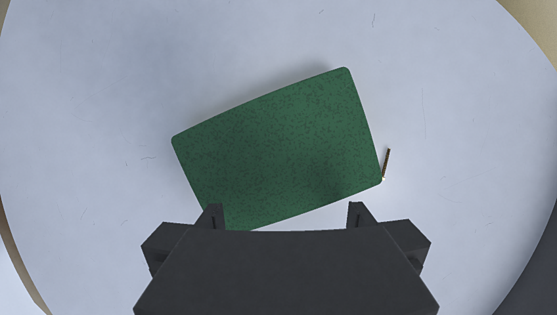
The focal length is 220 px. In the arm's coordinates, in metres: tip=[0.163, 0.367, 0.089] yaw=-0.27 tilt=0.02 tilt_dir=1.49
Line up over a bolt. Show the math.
Bolt: at (385, 163)
Spot straight below the gripper: (285, 206)
Gap right in the picture ≈ 0.072 m
Gap up in the picture ≈ 0.020 m
Picture right, in the arm's axes = (cos(yaw), sin(yaw)) = (cos(-0.27), sin(-0.27)) = (0.964, -0.267)
Picture up, in the arm's axes = (-sin(yaw), cos(yaw)) = (0.267, 0.964)
Move = gap right * picture right + gap up * picture up = 0.072 * (0.964, -0.267) + 0.020 * (0.267, 0.964) = (0.075, 0.000) m
Target = tip + move = (0.163, 0.367) + (0.075, 0.000) = (0.238, 0.367) m
Length of the move = sqrt(0.075^2 + 0.000^2) = 0.075 m
Lined up already (within 0.02 m)? 0.075 >= 0.02, so no
